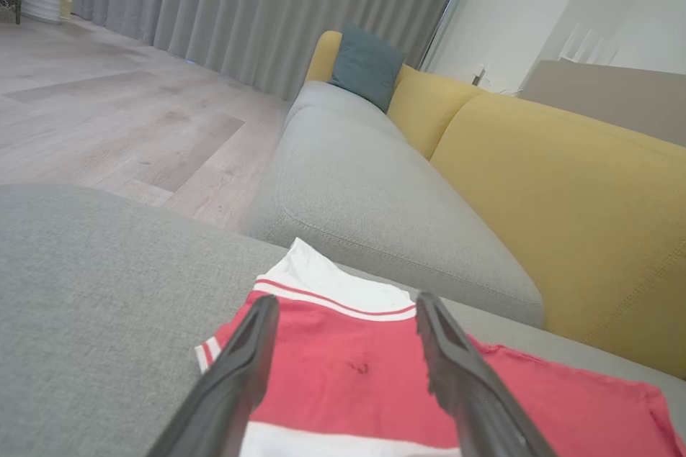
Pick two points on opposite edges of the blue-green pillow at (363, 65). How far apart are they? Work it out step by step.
True size ≈ 43.4 cm
Opposite edges: (338, 51), (394, 82)
Size in the image = √((394 − 338)² + (82 − 51)²) = 64 px
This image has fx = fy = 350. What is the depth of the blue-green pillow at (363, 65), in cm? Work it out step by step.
Depth = focal length × true size ÷ size in the image = 350 × 43.4 ÷ 64 = 237.3 cm
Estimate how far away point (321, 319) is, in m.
0.26
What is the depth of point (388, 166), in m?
0.87
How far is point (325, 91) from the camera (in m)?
1.88
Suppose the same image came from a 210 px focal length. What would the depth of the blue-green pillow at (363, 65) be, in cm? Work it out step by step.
Depth = focal length × true size ÷ size in the image = 210 × 43.4 ÷ 64 = 142.4 cm
